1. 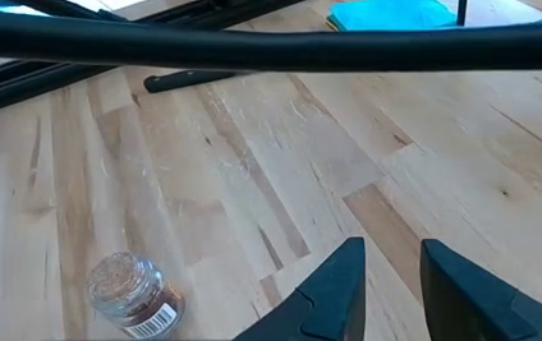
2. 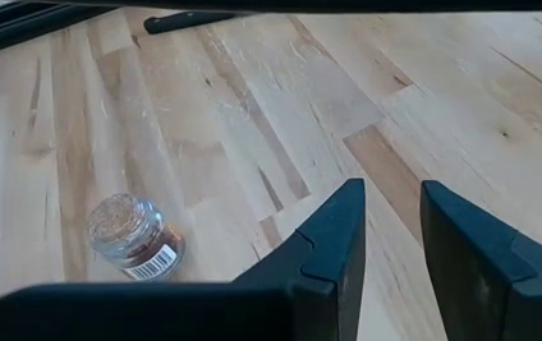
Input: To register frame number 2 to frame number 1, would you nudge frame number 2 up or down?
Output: Down
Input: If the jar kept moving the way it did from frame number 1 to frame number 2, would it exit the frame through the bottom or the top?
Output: The top
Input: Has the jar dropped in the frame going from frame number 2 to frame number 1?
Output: Yes
